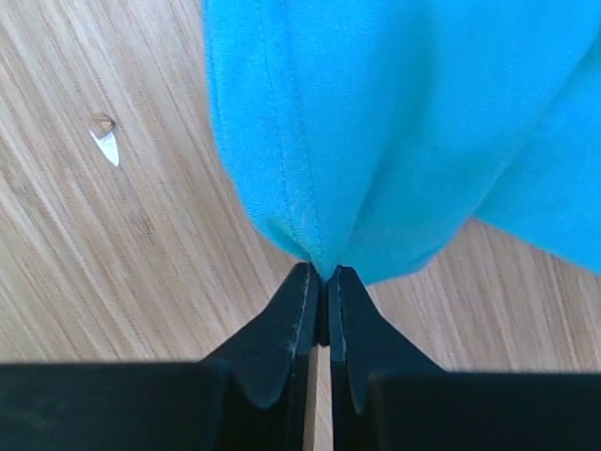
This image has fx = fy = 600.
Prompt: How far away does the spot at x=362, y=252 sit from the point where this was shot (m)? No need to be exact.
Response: 0.16

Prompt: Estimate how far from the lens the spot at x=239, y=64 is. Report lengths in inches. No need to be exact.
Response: 6

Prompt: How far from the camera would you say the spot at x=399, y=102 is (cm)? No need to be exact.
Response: 15

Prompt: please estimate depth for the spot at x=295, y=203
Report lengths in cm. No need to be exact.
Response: 15

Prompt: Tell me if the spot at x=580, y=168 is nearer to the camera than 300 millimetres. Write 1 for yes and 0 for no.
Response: 1

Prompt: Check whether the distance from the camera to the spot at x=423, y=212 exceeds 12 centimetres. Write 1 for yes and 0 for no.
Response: 1

